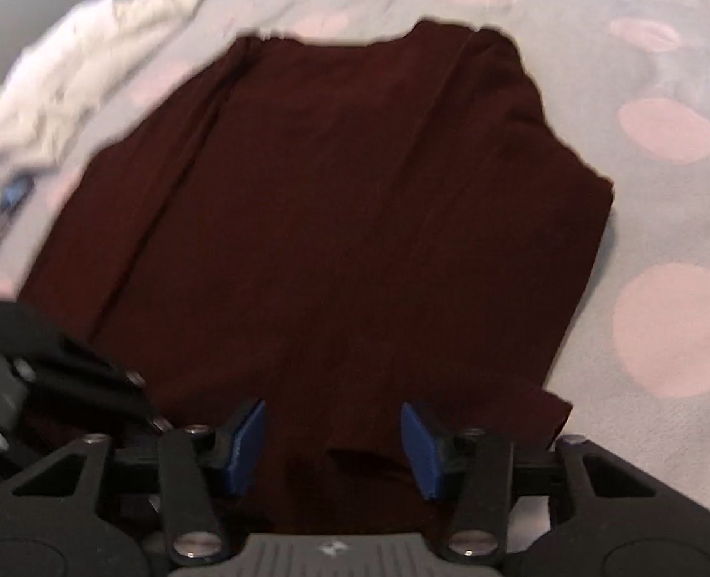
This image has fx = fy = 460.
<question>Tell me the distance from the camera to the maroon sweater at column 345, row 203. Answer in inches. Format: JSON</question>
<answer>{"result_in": 9.9}</answer>
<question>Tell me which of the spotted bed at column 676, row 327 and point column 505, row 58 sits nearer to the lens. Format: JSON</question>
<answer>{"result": "spotted bed at column 676, row 327"}</answer>
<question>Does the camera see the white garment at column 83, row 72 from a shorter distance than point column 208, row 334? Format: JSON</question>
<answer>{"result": false}</answer>
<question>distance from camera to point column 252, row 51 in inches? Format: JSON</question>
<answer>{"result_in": 15.6}</answer>
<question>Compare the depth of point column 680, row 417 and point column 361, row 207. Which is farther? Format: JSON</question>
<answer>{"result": "point column 361, row 207"}</answer>
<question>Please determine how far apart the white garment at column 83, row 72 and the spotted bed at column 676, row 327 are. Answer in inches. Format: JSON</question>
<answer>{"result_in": 24.6}</answer>
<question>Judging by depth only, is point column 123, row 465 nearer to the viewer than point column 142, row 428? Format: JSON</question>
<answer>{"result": true}</answer>
